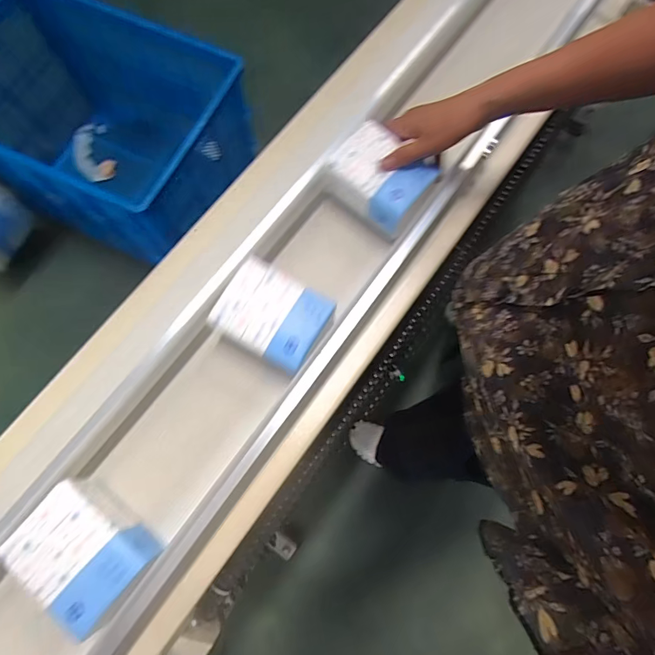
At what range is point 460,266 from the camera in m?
0.652

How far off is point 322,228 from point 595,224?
1.136 ft

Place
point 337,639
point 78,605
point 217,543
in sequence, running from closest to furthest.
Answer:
point 78,605 < point 217,543 < point 337,639

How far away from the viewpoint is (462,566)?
1.233 metres

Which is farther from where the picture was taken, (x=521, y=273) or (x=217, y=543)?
(x=217, y=543)

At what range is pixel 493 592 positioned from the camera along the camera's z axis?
1.215 metres

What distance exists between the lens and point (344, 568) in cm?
125.3

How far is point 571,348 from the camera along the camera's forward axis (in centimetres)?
25.9

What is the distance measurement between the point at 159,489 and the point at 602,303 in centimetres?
47.3

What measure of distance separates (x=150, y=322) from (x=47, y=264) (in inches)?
54.09

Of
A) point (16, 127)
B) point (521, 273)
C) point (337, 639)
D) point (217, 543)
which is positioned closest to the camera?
point (521, 273)

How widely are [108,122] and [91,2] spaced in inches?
21.22

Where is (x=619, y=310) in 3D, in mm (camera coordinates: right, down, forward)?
(152, -9, 221)

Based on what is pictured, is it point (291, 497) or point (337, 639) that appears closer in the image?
point (291, 497)

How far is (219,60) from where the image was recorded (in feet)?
4.425

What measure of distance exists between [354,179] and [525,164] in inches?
13.95

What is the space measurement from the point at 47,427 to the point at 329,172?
456 mm

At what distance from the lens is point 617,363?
219mm

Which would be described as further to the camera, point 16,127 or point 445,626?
point 16,127

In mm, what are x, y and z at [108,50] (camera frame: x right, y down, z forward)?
(-706, -892, 1371)

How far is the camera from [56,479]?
0.432m

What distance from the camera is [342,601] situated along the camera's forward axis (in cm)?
124.0

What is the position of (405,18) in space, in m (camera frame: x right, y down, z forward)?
(0.127, -0.504, 0.694)
